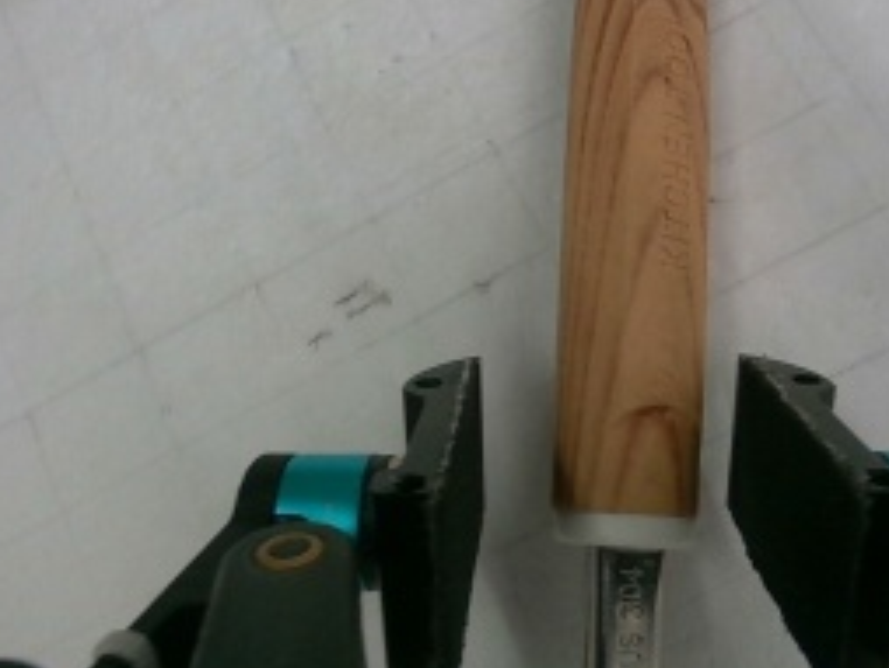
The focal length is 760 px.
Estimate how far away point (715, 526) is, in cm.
10.8
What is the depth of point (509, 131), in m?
0.124
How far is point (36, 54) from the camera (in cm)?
14.3
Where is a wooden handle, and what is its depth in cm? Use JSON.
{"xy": [631, 313], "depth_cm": 8.3}
